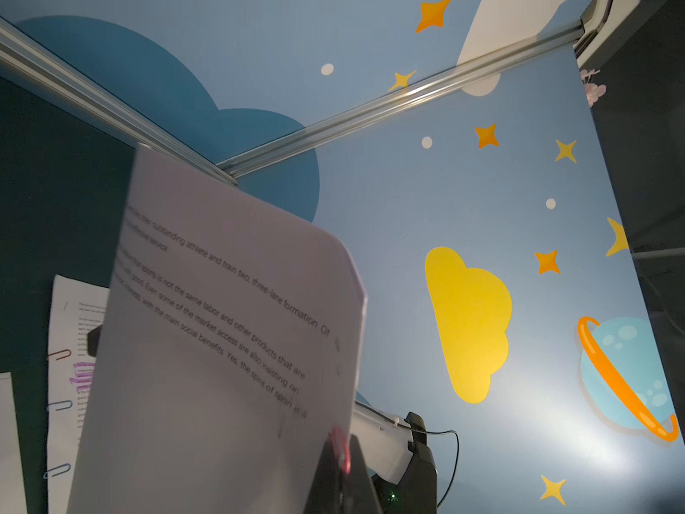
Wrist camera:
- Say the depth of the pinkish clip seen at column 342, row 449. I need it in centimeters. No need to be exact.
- 8 centimeters
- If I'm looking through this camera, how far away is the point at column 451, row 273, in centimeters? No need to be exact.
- 67 centimeters
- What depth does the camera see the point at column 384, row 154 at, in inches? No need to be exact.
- 28 inches
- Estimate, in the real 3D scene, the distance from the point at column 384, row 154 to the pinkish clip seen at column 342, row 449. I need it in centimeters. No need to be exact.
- 69 centimeters
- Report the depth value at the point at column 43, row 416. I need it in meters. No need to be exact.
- 0.30 meters
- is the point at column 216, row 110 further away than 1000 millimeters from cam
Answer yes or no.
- no
